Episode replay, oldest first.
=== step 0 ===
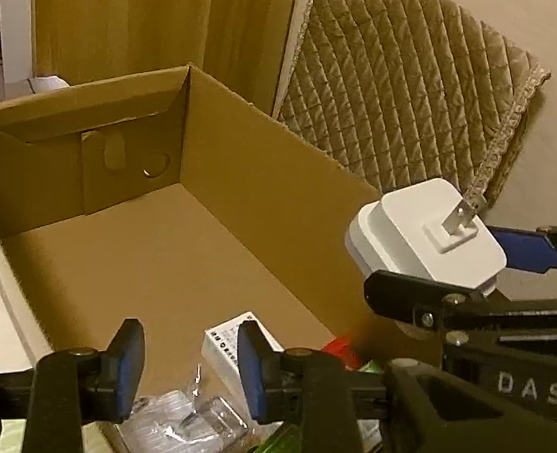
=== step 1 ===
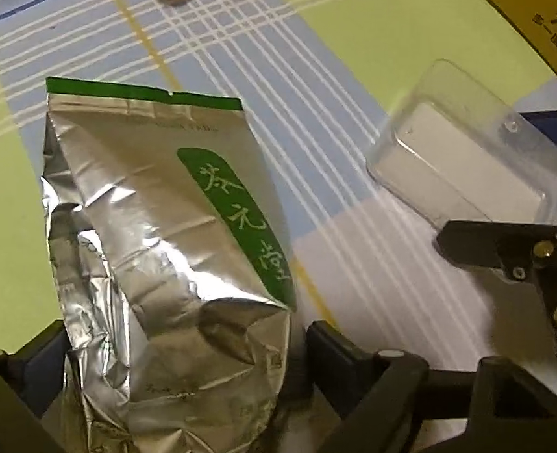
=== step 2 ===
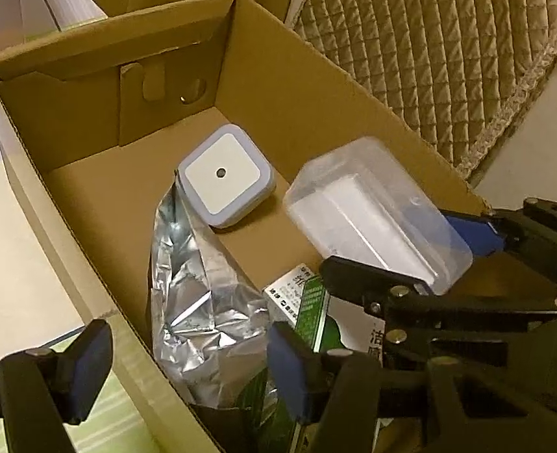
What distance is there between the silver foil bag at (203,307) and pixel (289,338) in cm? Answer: 11.6 cm
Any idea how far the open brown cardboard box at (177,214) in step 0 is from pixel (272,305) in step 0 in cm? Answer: 12.8 cm
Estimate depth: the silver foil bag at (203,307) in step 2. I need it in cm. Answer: 23.2 cm
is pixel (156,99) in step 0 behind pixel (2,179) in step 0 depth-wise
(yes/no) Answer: yes
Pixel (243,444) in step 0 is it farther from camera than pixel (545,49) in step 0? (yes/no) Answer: no
